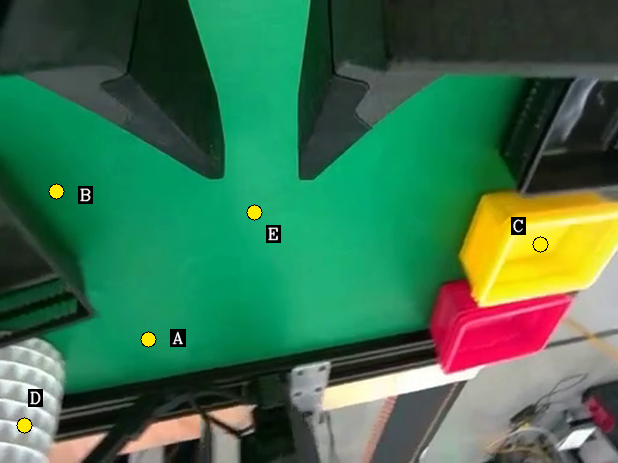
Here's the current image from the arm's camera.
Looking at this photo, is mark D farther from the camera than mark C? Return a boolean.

False

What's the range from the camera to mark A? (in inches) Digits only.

18.2

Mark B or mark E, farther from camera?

mark E

